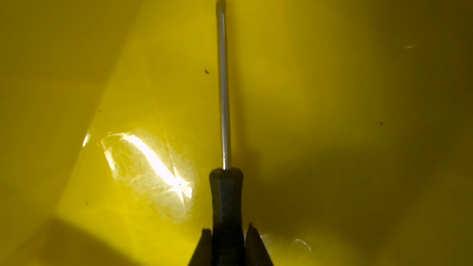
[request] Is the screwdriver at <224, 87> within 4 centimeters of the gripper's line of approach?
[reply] no
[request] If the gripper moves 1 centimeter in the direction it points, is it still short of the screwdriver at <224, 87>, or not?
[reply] yes
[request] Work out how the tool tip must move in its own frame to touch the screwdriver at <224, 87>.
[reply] 0.5 centimeters left, 6.1 centimeters up, 2.7 centimeters forward
